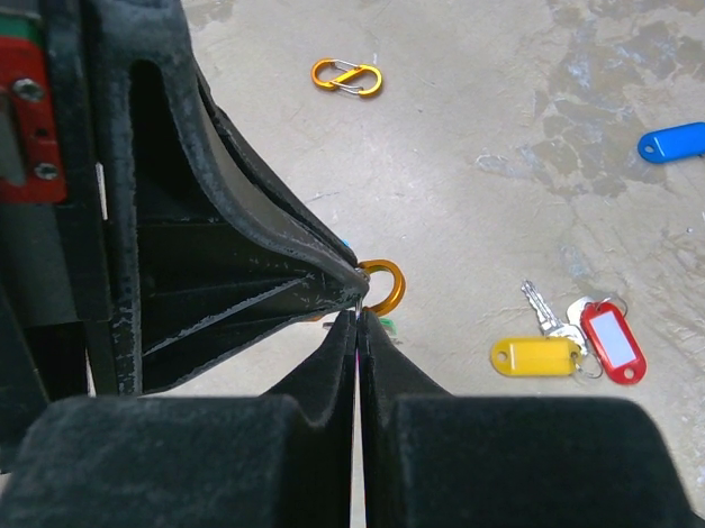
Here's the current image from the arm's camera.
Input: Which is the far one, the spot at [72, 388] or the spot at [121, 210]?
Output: spot at [72, 388]
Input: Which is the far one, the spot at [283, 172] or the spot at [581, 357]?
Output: spot at [283, 172]
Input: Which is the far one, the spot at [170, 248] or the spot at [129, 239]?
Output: spot at [170, 248]
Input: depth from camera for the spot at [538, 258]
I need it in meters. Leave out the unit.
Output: 0.267
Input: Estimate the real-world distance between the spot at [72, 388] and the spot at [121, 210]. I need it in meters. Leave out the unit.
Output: 0.051
